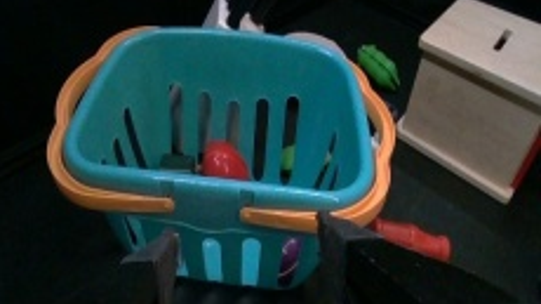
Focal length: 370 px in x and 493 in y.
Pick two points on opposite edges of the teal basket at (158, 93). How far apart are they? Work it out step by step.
Actual size ≈ 22.7 cm
Edges: (64, 142), (373, 170)
Size in pixels = √((373 - 64)² + (170 - 142)²) = 310 px
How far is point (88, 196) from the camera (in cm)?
25.9
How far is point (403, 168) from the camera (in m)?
0.459
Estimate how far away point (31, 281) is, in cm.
35.7
